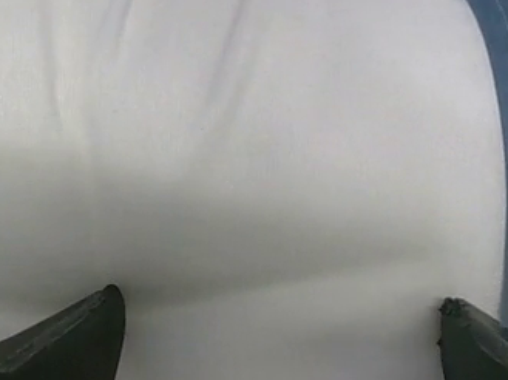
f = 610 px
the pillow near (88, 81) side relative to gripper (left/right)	left
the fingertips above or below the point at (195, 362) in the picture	above
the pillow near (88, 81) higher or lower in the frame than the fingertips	higher
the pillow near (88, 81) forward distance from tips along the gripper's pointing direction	3.8 centimeters
